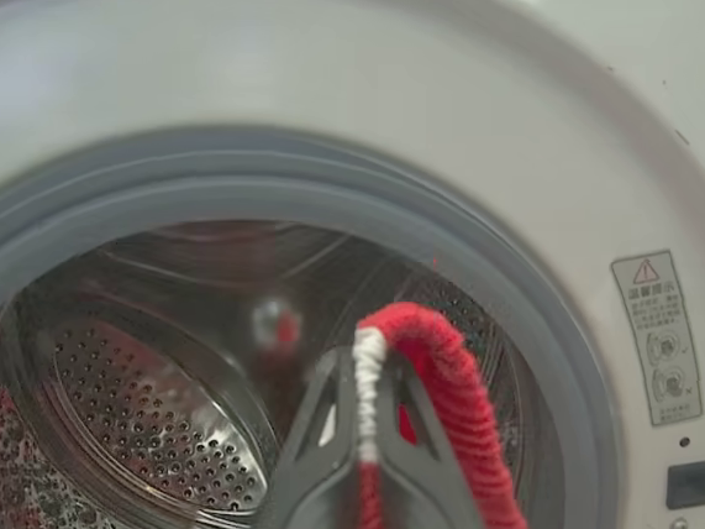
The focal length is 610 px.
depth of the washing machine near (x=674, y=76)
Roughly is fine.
8 in.
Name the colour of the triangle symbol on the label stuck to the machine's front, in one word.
Red
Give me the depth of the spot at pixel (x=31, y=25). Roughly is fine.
8 in.
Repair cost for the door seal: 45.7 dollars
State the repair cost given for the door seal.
The repair cost for the door seal is 45.7 dollars.
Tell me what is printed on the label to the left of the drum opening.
The label is on the right, with a warning triangle, text and diagrams.
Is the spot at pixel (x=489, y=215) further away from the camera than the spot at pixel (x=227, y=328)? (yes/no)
No.
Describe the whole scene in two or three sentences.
A gripper with dark grey fingers is holding a red and white fabric item in front of the open round door of a front-loading washing machine. The shiny metal drum with its many small holes is visible inside, surrounded by a grey rubber seal. A label with a warning triangle and small diagrams is stuck to the pale front on the right.
